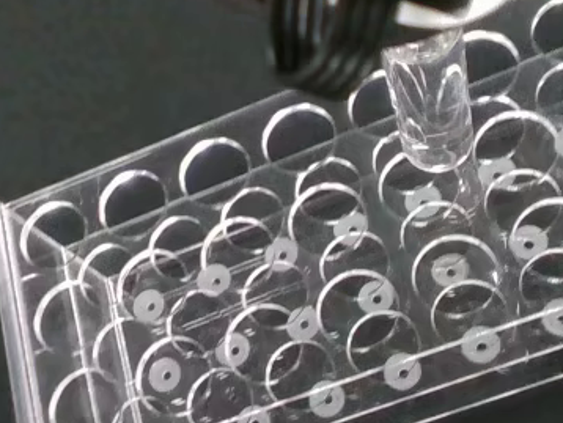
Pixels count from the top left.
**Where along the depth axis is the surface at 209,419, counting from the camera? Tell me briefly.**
The depth at the surface at 209,419 is 11.7 inches.

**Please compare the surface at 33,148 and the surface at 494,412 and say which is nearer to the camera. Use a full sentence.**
Measured from the camera, the closer of the surface at 33,148 and the surface at 494,412 is the surface at 494,412.

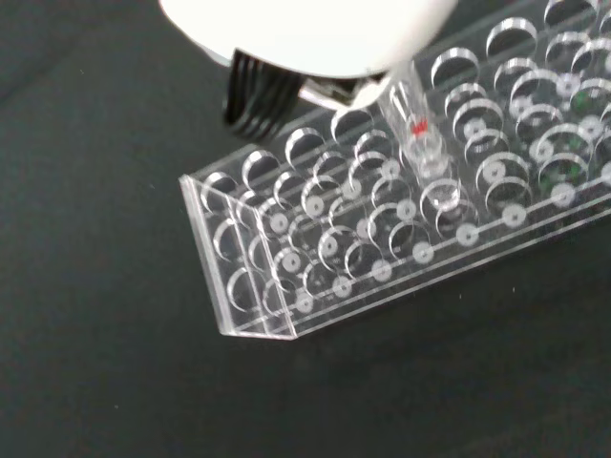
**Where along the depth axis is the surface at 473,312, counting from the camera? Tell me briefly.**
The depth at the surface at 473,312 is 11.6 inches.

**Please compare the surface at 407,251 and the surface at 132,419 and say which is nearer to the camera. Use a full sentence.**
Measured from the camera, the closer of the surface at 407,251 and the surface at 132,419 is the surface at 407,251.

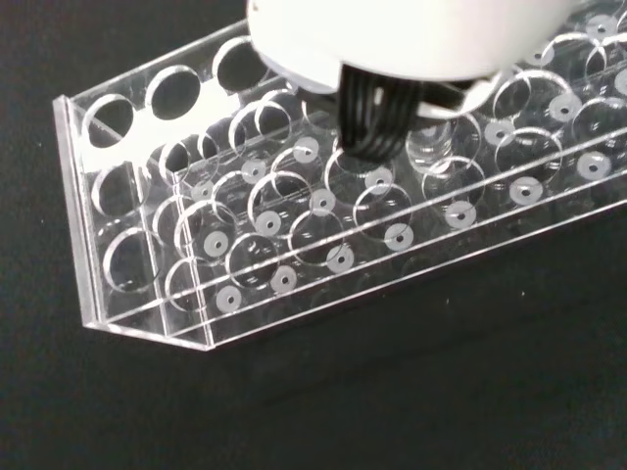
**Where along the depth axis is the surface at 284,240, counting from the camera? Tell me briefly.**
The depth at the surface at 284,240 is 9.3 inches.

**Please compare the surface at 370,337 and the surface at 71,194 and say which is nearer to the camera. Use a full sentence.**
Measured from the camera, the closer of the surface at 370,337 and the surface at 71,194 is the surface at 71,194.

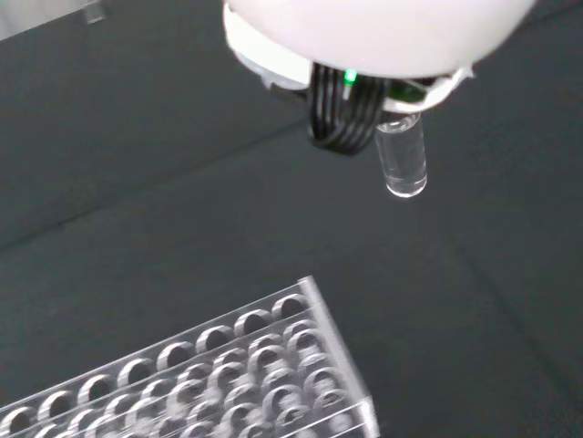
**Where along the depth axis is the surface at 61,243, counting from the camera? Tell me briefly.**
The depth at the surface at 61,243 is 18.6 inches.

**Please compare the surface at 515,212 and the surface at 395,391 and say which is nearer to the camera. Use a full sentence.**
Measured from the camera, the closer of the surface at 515,212 and the surface at 395,391 is the surface at 395,391.

